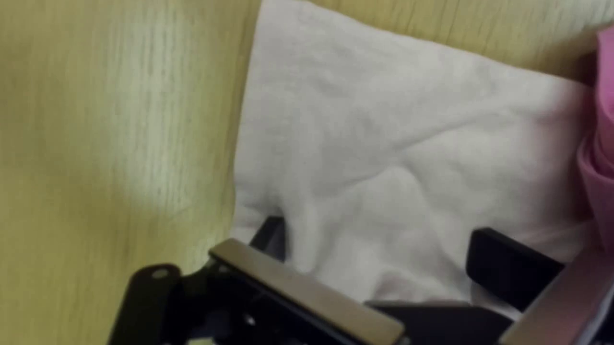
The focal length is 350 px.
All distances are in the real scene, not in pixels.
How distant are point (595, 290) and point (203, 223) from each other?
136mm

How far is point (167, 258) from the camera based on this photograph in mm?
160

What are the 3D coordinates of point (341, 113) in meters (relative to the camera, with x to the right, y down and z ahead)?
(0.013, -0.024, 0.140)

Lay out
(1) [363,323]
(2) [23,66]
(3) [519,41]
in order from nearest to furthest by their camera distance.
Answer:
(1) [363,323]
(3) [519,41]
(2) [23,66]

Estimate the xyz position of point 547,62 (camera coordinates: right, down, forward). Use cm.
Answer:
(8.7, -4.1, 12.9)

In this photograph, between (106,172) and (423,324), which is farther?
(106,172)

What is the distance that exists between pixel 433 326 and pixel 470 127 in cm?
8.2

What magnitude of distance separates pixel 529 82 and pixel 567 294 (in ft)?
0.25

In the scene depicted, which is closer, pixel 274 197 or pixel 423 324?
pixel 423 324

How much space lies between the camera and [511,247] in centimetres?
12.0

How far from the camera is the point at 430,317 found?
0.09m

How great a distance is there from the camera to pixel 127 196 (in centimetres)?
15.8

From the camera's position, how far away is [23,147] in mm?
159

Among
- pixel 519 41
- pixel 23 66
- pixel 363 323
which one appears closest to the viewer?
pixel 363 323

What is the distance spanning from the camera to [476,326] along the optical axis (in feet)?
0.27

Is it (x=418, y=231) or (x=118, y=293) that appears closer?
(x=418, y=231)

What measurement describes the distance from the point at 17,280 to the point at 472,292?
0.21 meters

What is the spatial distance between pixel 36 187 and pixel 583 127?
0.23 metres

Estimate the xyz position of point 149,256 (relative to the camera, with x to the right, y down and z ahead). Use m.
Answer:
(-0.073, 0.037, 0.161)

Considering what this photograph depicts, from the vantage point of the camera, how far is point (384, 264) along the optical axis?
0.489 feet

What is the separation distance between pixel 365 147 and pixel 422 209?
0.04 m

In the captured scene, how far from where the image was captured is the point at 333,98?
0.14 meters

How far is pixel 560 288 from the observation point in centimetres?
8.9
